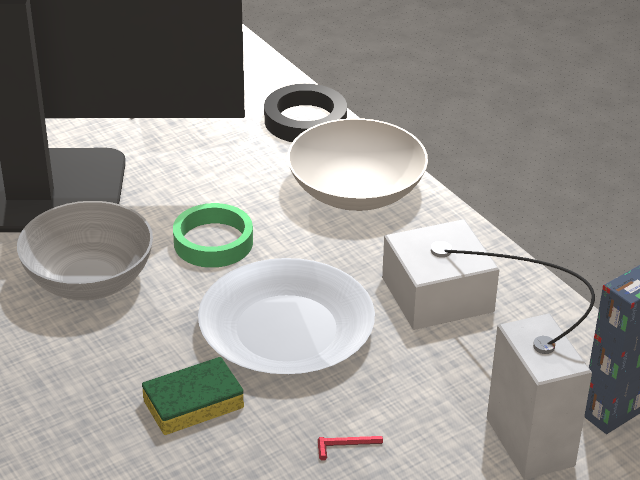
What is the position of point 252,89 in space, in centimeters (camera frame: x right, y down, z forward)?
(-9.4, -20.8, 196.7)

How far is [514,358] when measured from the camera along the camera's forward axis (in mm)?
1361

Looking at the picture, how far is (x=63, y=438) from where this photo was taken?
1.44 meters

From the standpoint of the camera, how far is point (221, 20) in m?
1.62

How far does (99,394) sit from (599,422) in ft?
1.70

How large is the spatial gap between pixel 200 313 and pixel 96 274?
0.516ft

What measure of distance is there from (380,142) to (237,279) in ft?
1.04

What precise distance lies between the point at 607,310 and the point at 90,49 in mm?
672

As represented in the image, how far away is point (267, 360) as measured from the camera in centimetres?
152.5

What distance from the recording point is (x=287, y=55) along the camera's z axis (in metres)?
3.32

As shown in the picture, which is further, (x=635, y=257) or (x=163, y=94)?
(x=635, y=257)

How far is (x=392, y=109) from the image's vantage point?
123.69 inches

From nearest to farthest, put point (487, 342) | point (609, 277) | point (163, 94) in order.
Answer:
point (487, 342)
point (163, 94)
point (609, 277)

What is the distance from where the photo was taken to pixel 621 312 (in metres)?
1.36

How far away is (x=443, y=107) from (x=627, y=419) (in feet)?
5.76

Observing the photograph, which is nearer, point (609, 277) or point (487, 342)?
point (487, 342)

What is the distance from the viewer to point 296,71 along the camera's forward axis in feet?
6.58

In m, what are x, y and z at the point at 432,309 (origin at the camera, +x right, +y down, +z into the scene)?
(0.124, 0.076, 1.563)

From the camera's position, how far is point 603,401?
4.703ft

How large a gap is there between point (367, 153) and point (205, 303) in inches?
14.22

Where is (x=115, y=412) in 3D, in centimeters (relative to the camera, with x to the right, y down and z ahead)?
(-21.2, 17.8, 146.9)

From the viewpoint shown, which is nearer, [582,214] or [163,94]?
[163,94]

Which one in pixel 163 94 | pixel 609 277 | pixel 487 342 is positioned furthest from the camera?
pixel 609 277
